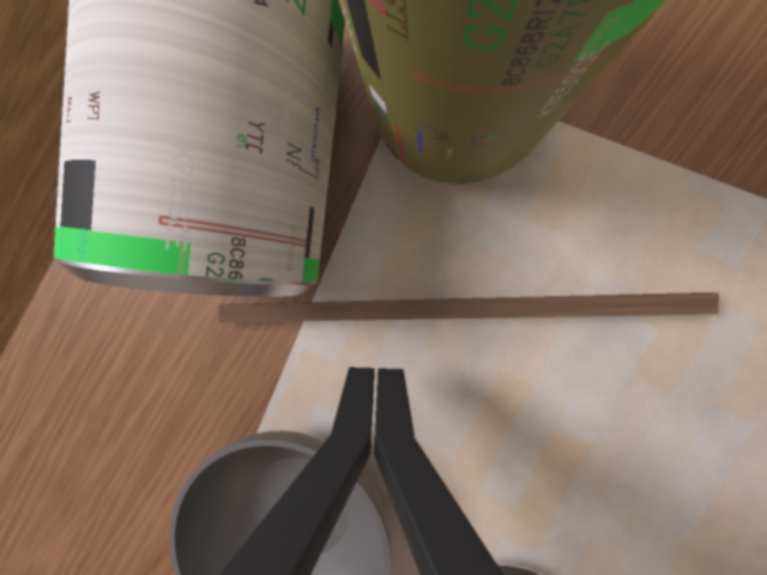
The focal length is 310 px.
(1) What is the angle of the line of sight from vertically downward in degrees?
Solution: about 7°
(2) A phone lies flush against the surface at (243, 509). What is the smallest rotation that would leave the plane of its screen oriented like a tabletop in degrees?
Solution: about 26°
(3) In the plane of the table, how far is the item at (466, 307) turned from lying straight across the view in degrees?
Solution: about 2°
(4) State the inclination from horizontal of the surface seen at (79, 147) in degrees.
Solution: about 15°
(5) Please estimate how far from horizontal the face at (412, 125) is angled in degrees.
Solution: about 90°
